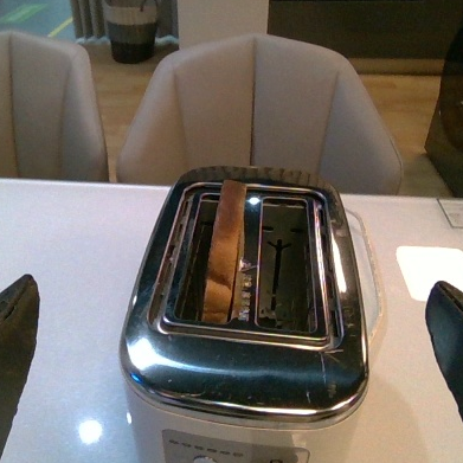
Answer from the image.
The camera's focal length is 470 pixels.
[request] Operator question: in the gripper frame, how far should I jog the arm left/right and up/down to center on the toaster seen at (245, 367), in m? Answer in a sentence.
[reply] To line the gripper up with the toaster seen at (245, 367) in its own frame, it should move 0.022 m right and 0.150 m down.
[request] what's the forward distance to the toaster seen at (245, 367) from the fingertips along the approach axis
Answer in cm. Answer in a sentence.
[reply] The gripper's remaining advance to be level with the toaster seen at (245, 367) is 10.3 cm.
